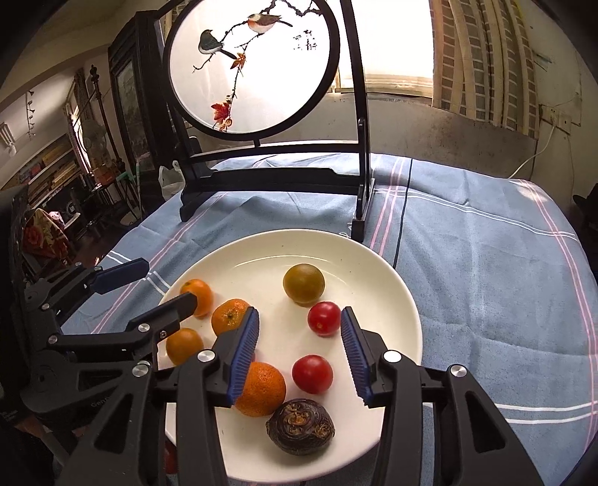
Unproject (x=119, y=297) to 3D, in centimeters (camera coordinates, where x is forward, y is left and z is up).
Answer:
(27.6, 28.6, -6.7)

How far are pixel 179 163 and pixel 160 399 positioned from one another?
44.3 centimetres

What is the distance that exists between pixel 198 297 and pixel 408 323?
19.4cm

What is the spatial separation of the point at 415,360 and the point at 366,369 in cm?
9.2

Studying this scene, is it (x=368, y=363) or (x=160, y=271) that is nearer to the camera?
(x=368, y=363)

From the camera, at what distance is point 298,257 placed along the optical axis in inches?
10.41

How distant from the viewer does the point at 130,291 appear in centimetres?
28.2

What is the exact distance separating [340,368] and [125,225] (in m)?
2.548

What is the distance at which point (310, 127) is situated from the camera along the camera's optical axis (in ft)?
3.129

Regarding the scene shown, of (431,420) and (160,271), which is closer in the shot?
(431,420)

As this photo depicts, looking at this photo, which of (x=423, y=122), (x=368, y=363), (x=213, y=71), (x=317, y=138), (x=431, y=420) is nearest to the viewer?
(x=368, y=363)

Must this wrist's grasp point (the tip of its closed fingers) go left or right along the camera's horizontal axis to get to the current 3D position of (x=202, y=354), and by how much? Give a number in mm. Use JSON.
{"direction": "left", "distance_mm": 38}

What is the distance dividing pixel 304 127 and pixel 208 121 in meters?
0.765

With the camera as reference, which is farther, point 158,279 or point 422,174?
point 422,174

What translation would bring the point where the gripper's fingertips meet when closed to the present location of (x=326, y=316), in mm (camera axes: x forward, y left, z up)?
(54, -20, -14)

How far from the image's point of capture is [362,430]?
0.378 feet

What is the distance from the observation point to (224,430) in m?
0.138

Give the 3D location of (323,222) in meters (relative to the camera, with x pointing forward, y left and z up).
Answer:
(0.339, -0.033, 0.048)

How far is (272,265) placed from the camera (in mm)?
268

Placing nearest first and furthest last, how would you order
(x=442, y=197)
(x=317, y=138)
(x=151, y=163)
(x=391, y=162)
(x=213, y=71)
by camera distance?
(x=213, y=71) < (x=442, y=197) < (x=391, y=162) < (x=317, y=138) < (x=151, y=163)

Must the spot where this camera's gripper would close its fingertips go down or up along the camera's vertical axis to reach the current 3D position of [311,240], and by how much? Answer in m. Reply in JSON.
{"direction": "up", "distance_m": 0.052}

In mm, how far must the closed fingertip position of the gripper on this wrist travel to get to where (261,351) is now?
91

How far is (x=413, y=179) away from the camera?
385 mm

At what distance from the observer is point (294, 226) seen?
13.49 inches

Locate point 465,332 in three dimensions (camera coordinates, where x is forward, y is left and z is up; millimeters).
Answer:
(166, -155, -73)

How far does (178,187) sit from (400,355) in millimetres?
1270

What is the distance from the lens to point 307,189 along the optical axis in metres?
0.352
